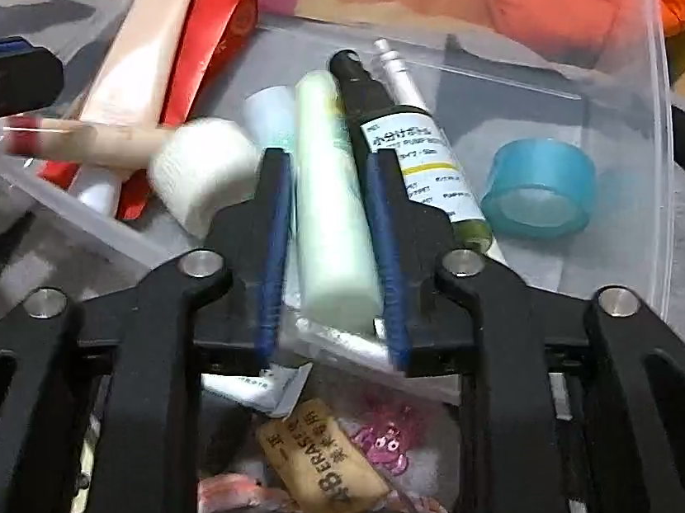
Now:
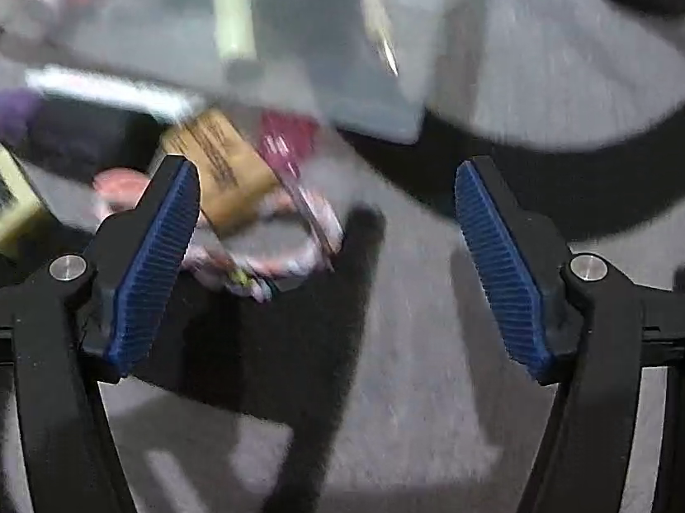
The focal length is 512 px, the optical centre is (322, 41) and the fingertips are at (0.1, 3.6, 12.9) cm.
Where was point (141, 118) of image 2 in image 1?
[233, 409]
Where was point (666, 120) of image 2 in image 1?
out of view
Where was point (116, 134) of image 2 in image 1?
[209, 433]
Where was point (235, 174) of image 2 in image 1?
[345, 486]
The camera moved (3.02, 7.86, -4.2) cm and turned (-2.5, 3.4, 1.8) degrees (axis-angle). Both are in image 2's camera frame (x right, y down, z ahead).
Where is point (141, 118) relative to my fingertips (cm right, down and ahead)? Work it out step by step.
In image 1: (233, 409)
Lens distortion: too large to triangulate
Estimated depth ≈ 16.0 cm
Right of the camera ≈ -6.0 cm
Down from the camera ≈ 2.5 cm
From the fingertips = (right, down, depth) - fingertips = (-6.0, 2.5, 16.0) - (0.1, 3.6, 12.9) = (-6.1, -1.1, 3.1) cm
Between the fingers? no
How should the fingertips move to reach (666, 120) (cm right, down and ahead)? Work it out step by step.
In image 1: out of view, so can't triangulate
Estimated depth ≈ 16.3 cm
Right of the camera ≈ 13.3 cm
Down from the camera ≈ 3.0 cm
From the fingertips = (right, down, depth) - fingertips = (13.3, 3.0, 16.3) - (0.1, 3.6, 12.9) = (13.2, -0.6, 3.4) cm
Between the fingers? no
